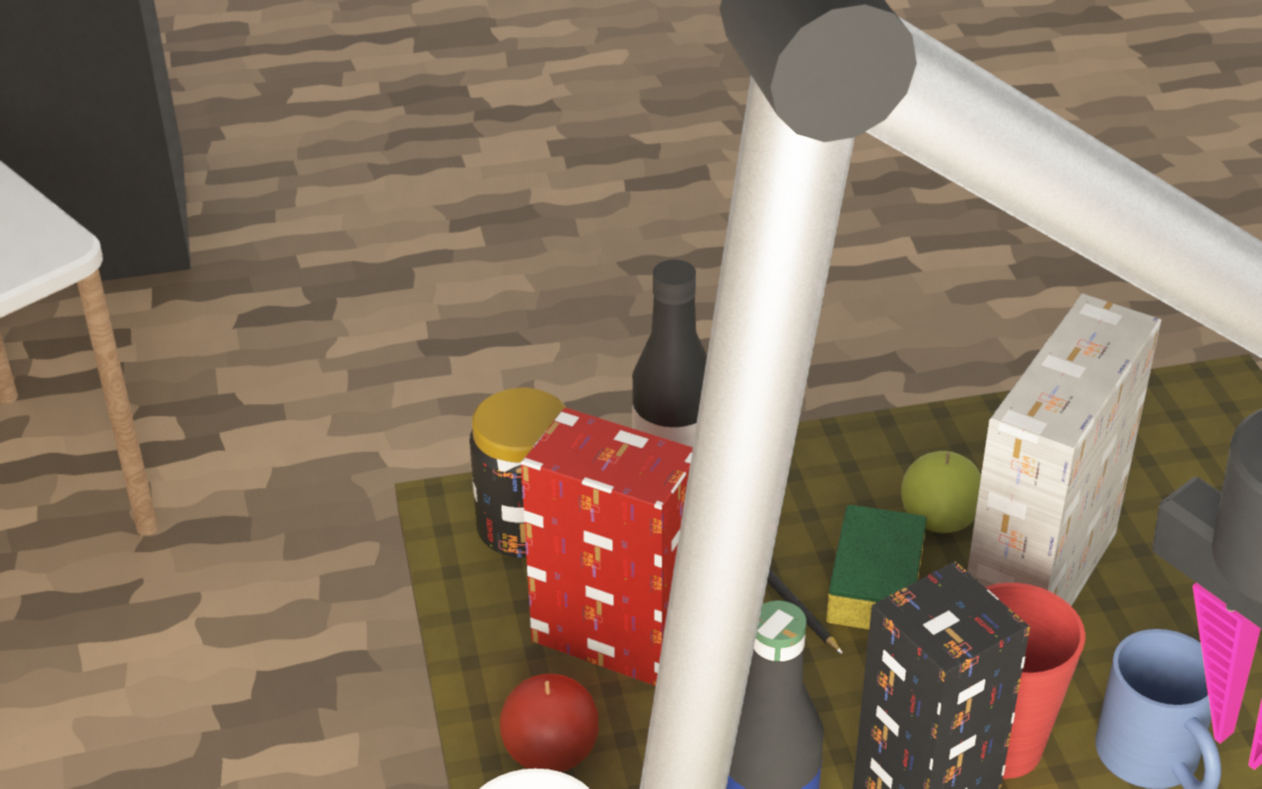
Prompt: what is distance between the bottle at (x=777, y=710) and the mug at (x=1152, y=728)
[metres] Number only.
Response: 0.29

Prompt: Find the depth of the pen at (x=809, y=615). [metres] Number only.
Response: 1.37

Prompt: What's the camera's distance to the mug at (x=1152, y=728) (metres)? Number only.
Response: 1.22

